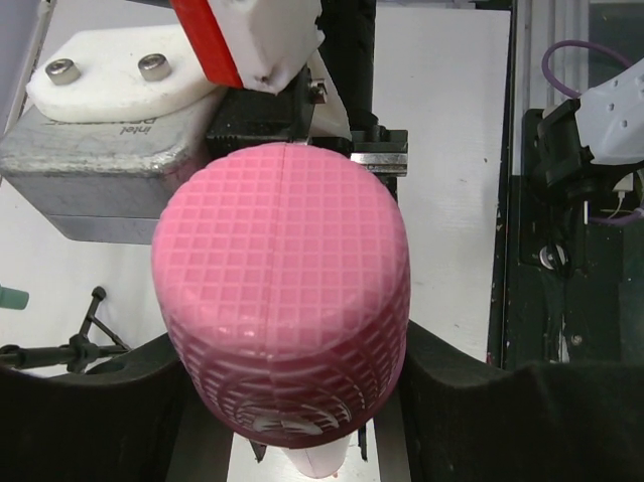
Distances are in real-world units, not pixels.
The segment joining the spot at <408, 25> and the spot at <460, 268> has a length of 0.349m.
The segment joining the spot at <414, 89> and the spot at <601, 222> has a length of 0.287m.
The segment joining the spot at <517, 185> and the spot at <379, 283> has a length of 0.496m.
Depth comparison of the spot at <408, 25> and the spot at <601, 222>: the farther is the spot at <408, 25>.
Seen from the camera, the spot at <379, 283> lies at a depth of 0.062m.
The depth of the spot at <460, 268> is 0.479m.
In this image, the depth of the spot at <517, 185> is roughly 0.491m.
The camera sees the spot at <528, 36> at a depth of 0.531m.
